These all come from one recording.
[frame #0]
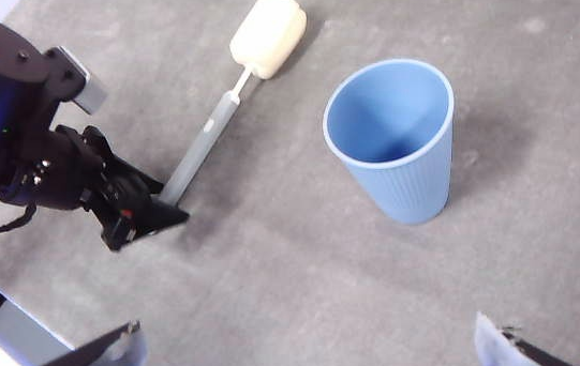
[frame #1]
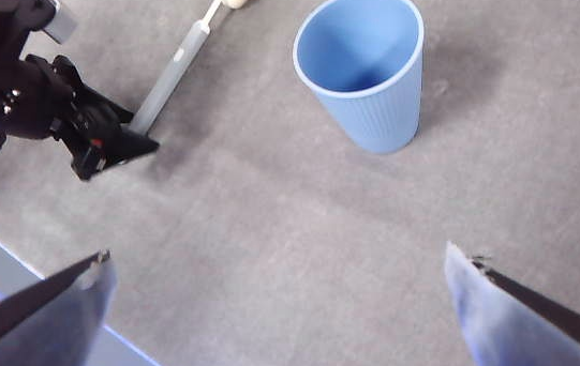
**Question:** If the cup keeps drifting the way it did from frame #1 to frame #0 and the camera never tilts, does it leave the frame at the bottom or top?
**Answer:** bottom

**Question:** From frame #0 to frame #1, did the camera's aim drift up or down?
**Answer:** down

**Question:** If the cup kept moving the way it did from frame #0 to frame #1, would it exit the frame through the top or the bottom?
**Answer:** the top

